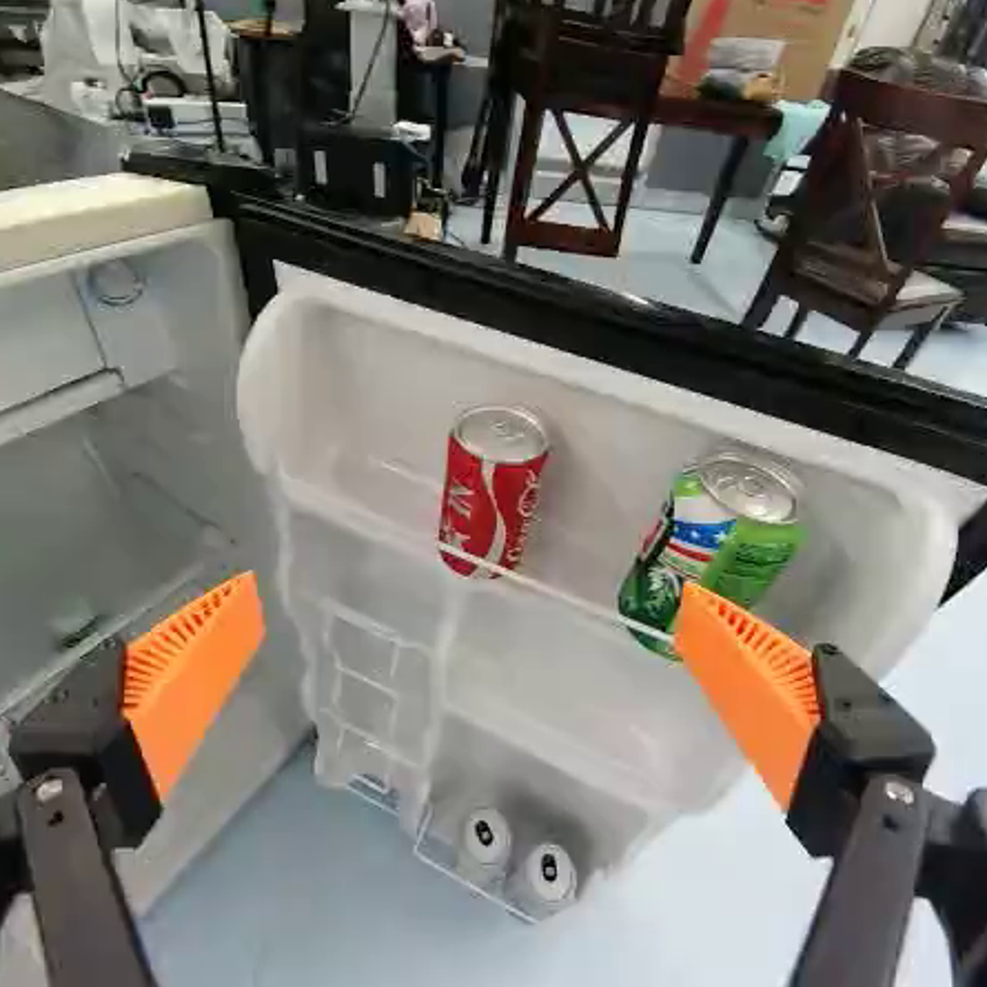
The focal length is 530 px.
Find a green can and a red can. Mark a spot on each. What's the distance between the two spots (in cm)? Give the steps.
Green can: at (741, 555), depth ≈ 24.7 cm
Red can: at (495, 491), depth ≈ 28.9 cm
Difference across the image ≈ 11.7 cm
Depth difference = 28.9 − 24.7 = 4.2 cm
Total distance = √(difference across the image² + depth difference²) = √(11.7² + 4.2²) = 12.4 cm
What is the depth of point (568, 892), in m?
0.57
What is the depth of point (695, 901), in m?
0.74
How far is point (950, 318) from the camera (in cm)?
245.1
